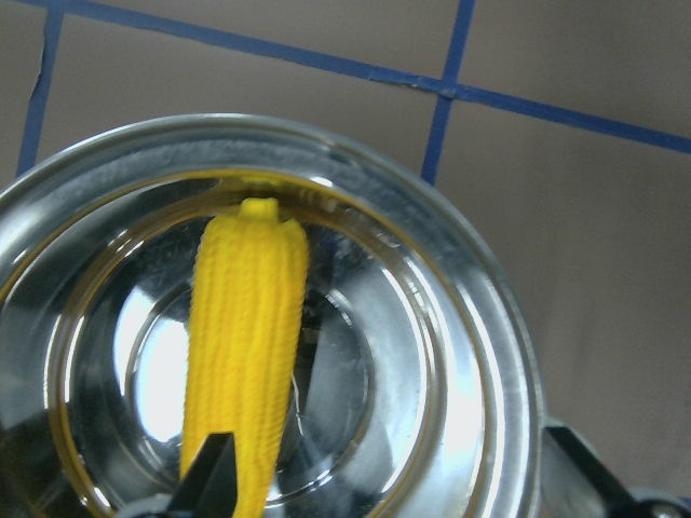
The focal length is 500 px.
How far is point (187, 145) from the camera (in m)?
0.185
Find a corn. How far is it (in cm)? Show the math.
Location: (251, 269)
Edge pixels: (189, 350), (292, 363)
Size in pixels = √((292 - 189)² + (363 - 350)²) = 104 px
Physical size ≈ 4.7 cm
Depth = focal length · physical size / size in pixels = 500 · 4.7 / 104 = 22.6 cm
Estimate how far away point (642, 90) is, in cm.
33.1
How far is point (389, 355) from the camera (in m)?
0.280
